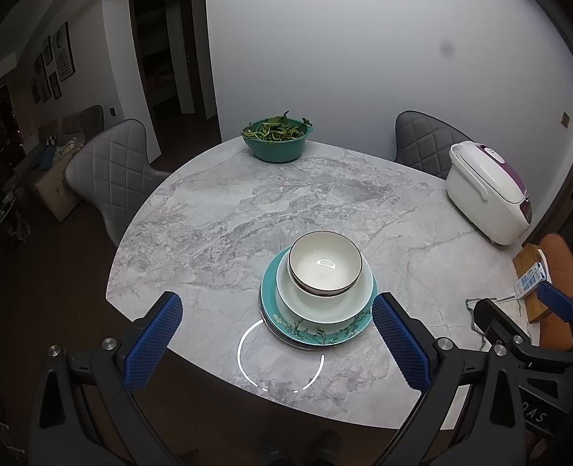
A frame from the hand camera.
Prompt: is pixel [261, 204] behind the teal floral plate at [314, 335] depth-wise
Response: Yes.

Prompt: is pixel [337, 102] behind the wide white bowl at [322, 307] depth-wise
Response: Yes.

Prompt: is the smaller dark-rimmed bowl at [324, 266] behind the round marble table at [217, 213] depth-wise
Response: No.

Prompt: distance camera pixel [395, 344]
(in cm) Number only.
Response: 8.4

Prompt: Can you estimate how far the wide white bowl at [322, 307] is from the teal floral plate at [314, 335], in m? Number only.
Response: 0.058

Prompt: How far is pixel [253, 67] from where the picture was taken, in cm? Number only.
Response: 97.0

